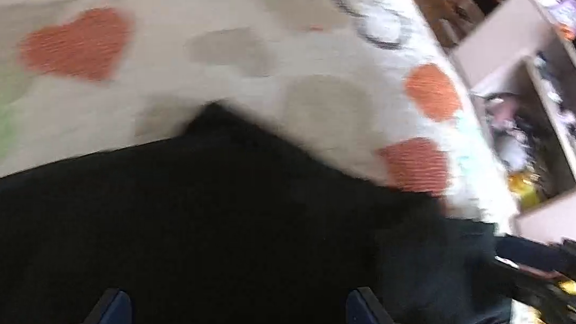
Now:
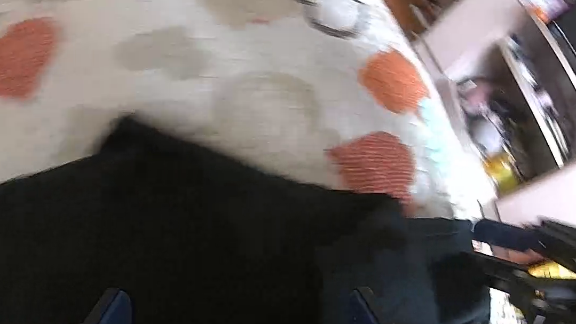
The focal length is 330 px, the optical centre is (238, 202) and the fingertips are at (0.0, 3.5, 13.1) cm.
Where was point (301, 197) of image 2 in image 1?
[356, 190]
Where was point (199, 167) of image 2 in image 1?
[275, 155]
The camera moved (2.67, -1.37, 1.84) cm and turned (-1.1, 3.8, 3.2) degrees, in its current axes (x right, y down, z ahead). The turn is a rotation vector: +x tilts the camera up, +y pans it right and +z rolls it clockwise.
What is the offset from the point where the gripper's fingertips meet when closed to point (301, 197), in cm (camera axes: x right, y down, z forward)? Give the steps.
In image 1: (356, 190)
Lens distortion: too large to triangulate
Estimated depth ≈ 18.5 cm
Right of the camera = (x - centre x) * depth / focal length = (301 - 238) * 18.5 / 330 = 3.5 cm
Down from the camera = (y - centre y) * depth / focal length = (197 - 202) * 18.5 / 330 = -0.3 cm
Offset = (right, down, depth) - fingertips = (3.5, -0.3, 18.5) - (0.0, 3.5, 13.1) = (3.5, -3.8, 5.4) cm
Between the fingers? no
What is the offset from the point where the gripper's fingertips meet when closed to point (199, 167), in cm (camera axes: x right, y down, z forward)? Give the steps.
In image 1: (275, 155)
Lens distortion: small
With the camera's turn undone = (275, 155) rotated by (1.1, -3.8, -3.2) degrees = (250, 147)
Parallax in x = 250 - 199 = 51 px
Pixels from centre = 250 - 238 = 12 px
Depth = (focal length * move right - pixels from centre * move ahead) / parallax = (330 * 2.67 - 12 * 1.84) / 51 = (881.1 - 22.08) / 51 = 859.02 / 51 = 16.8 cm
Right of the camera = (x - centre x) * depth / focal length = (199 - 238) * 16.8 / 330 = -2.0 cm
Down from the camera = (y - centre y) * depth / focal length = (167 - 202) * 16.8 / 330 = -1.8 cm
Offset = (right, down, depth) - fingertips = (-2.0, -1.8, 16.8) - (0.0, 3.5, 13.1) = (-2.0, -5.3, 3.7) cm
Between the fingers? no
